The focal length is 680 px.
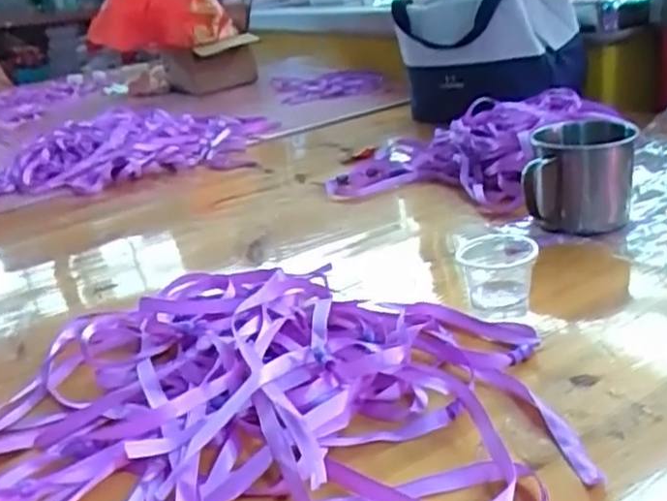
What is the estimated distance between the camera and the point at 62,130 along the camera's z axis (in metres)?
1.116

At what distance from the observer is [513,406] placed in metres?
0.361

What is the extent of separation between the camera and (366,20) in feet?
5.288

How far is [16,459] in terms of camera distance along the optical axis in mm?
384

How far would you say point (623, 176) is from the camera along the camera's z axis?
53.9 centimetres

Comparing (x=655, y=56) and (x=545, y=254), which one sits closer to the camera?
(x=545, y=254)

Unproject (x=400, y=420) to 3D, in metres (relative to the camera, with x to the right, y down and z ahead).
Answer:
(0.036, 0.092, 0.362)

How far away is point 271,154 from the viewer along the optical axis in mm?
975

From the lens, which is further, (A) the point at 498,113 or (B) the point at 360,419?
(A) the point at 498,113

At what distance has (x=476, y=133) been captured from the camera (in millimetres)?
739

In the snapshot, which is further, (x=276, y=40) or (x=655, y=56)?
(x=276, y=40)

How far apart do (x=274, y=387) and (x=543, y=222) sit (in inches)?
11.46

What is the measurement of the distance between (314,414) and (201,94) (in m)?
1.432

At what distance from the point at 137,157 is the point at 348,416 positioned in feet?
2.273

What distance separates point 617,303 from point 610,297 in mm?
11

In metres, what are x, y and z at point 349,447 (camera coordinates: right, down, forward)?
(0.009, 0.102, 0.346)

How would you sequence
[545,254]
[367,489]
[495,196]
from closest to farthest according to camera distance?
[367,489] < [545,254] < [495,196]

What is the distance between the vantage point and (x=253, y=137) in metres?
1.119

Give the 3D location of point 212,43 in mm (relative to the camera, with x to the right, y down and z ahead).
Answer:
(-272, -467, 1562)

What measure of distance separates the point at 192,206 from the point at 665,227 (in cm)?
53.5

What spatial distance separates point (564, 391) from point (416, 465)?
0.099m

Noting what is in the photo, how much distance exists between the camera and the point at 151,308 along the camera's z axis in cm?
50.1

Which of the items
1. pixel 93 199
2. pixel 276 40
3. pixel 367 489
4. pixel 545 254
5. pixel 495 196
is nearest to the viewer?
pixel 367 489
